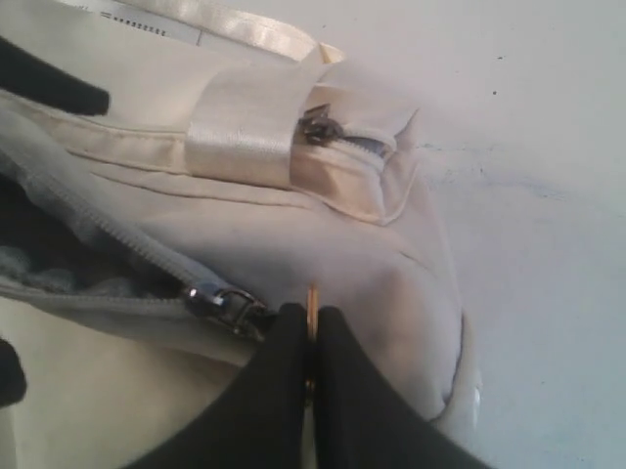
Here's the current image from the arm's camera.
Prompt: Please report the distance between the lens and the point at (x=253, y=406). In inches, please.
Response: The point at (x=253, y=406) has a depth from the camera of 2.9 in.

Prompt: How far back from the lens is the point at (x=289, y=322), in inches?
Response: From the viewpoint of this photo, the point at (x=289, y=322) is 4.1 in away.

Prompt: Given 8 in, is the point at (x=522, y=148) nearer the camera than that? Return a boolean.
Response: false

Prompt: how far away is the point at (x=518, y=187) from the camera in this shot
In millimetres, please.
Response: Measured from the camera, the point at (x=518, y=187) is 288 mm away.

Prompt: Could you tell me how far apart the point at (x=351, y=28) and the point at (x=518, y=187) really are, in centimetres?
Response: The vector from the point at (x=351, y=28) to the point at (x=518, y=187) has a length of 14.4 cm.

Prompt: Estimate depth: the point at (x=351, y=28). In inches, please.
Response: The z-distance from the camera to the point at (x=351, y=28) is 12.2 in.

